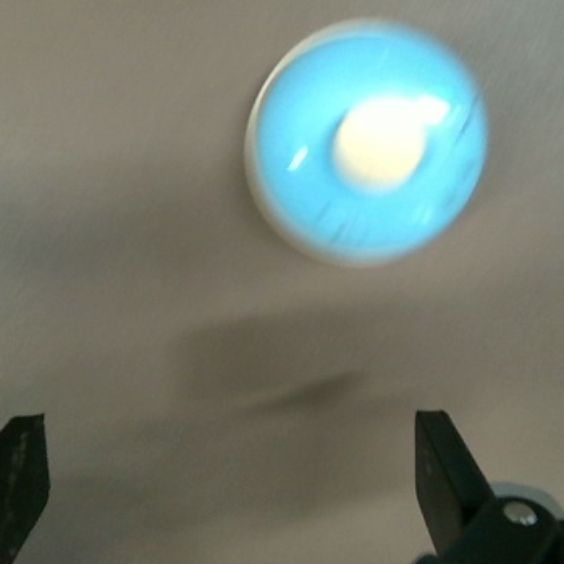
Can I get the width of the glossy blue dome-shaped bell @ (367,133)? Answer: 0.062 m.
